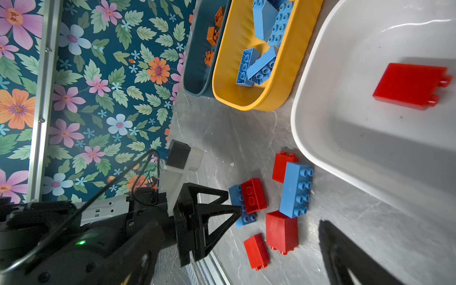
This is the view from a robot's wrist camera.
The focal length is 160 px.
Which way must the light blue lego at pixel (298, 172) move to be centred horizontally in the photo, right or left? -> left
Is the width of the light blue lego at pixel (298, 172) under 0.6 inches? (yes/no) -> no
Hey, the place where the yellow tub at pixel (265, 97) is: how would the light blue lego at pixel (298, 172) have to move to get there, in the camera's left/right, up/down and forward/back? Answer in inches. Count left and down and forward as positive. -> +1.5, -3.7, +0.7
